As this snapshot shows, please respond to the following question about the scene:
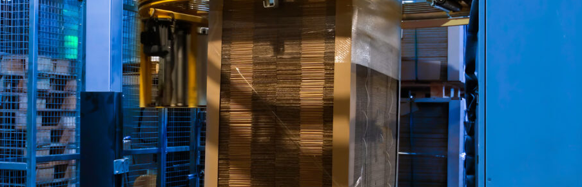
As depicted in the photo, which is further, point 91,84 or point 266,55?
point 91,84

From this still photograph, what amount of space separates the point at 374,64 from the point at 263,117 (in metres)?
1.45

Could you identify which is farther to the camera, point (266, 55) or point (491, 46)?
point (266, 55)

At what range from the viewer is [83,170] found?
321 inches

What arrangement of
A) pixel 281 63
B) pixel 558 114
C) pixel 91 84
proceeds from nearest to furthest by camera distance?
pixel 558 114 < pixel 281 63 < pixel 91 84

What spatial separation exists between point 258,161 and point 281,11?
1761mm

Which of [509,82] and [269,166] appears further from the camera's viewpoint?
[269,166]

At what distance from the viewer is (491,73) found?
332 centimetres

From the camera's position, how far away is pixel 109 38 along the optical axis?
8347 millimetres

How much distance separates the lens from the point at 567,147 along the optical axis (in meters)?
3.23

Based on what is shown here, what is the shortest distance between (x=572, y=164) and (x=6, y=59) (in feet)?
23.8

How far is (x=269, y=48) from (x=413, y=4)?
3065 millimetres

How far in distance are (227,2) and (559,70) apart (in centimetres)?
465

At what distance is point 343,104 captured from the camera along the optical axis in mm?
6734

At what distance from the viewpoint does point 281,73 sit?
7.02 m

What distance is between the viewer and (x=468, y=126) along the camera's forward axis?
5.38 m

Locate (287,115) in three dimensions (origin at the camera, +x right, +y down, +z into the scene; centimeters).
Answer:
(-5, 25, 701)

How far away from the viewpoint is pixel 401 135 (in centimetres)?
1234

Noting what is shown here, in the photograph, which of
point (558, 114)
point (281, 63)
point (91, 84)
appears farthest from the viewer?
point (91, 84)

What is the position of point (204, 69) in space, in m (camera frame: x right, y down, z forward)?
(-1.23, -0.34, 8.74)

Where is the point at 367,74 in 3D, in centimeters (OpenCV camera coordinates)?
(87, -22, 709)

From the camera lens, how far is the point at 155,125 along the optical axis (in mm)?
9794

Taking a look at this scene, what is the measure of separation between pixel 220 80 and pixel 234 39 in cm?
52
